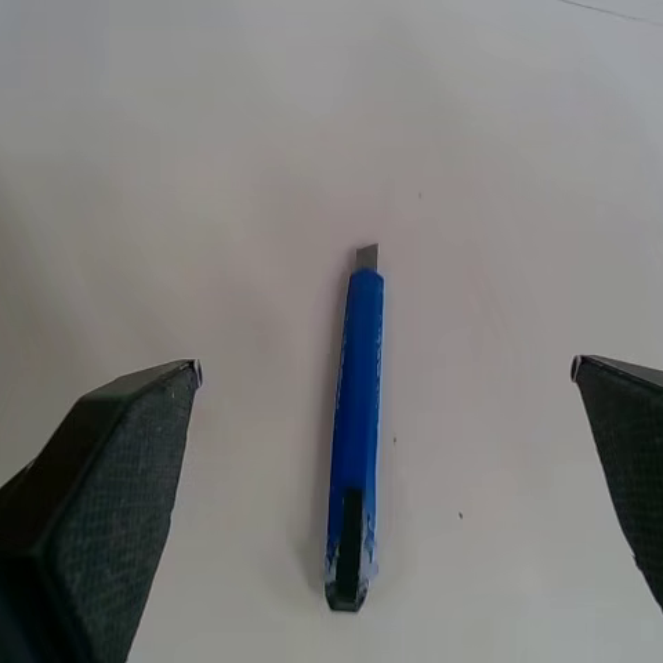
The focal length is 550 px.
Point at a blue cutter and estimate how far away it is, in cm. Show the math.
Position in the image: (354, 430)
Edge pixels: (349, 611), (360, 249)
Span in the image = sqrt((360 - 349)**2 + (611 - 249)**2) = 362 px
True span ~ 12.9 cm
Distance = focal length * true span / span in the image = 550 * 12.9 / 362 = 19.6 cm
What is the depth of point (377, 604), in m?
0.166
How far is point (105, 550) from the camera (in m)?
0.065
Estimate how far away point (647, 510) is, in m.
0.079
